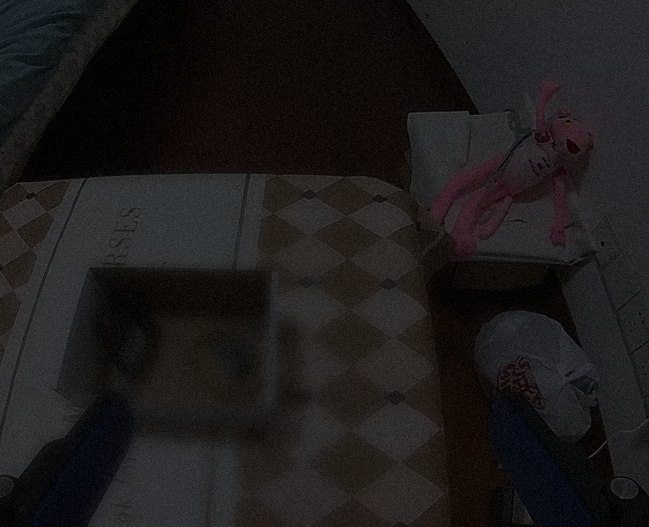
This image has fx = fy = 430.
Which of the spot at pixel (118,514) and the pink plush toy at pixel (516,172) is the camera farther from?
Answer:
The pink plush toy at pixel (516,172).
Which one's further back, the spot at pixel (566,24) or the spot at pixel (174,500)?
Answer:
The spot at pixel (566,24).
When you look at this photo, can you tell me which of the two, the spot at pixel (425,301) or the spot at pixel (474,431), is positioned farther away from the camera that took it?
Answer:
The spot at pixel (474,431).
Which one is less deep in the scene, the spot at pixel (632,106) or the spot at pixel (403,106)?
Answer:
The spot at pixel (632,106).
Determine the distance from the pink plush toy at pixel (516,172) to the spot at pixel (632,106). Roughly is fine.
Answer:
30 cm.
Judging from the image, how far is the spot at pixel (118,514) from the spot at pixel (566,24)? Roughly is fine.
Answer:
112 cm.
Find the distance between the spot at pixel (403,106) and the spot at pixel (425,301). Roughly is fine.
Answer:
112 cm.
